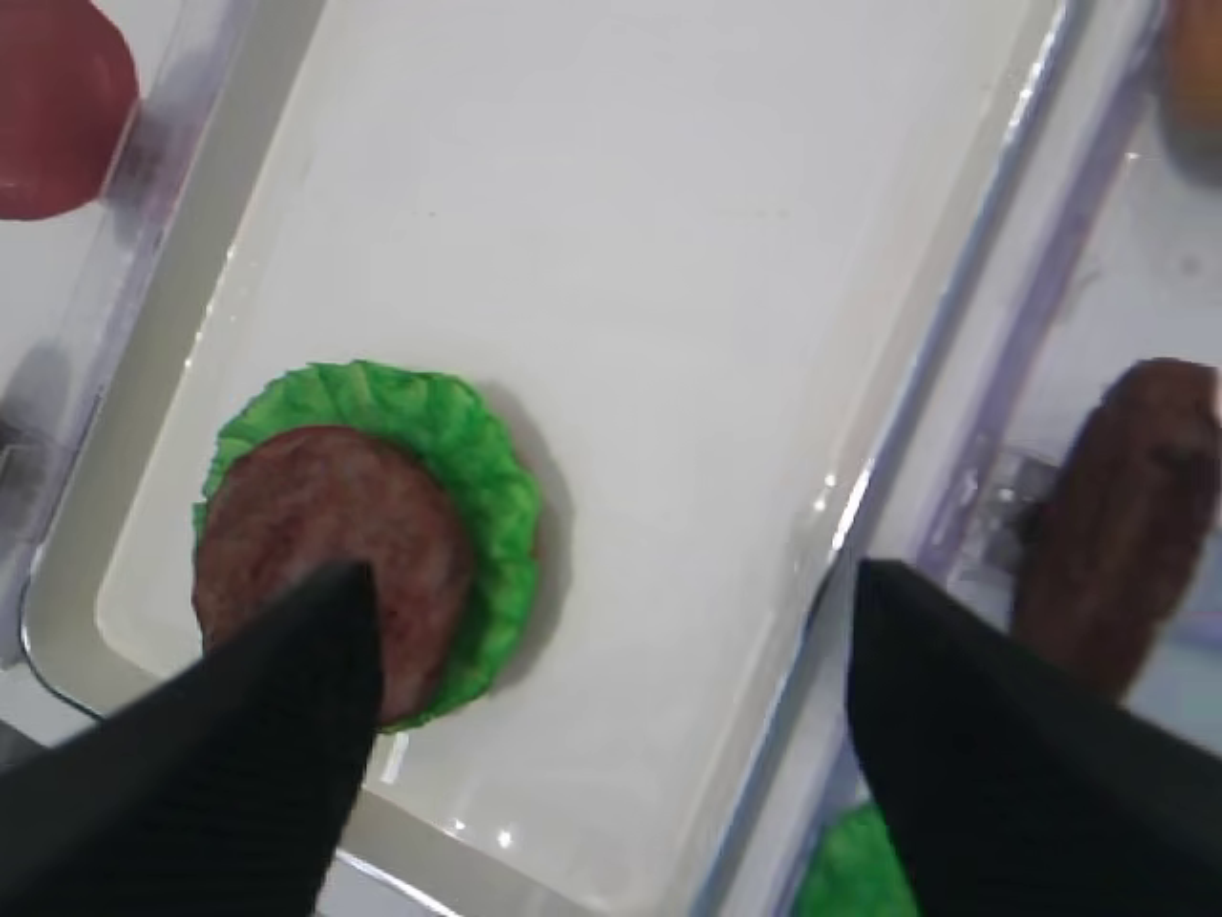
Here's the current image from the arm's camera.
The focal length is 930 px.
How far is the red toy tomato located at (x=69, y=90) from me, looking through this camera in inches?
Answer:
12 in.
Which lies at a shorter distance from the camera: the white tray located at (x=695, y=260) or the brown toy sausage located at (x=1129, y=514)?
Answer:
The brown toy sausage.
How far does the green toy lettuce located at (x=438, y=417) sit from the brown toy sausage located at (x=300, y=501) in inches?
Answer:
2 in.
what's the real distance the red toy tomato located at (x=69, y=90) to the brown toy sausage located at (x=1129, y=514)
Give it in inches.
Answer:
13 in.
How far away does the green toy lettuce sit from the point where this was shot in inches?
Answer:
12 in.
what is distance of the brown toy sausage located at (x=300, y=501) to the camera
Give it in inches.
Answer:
11 in.
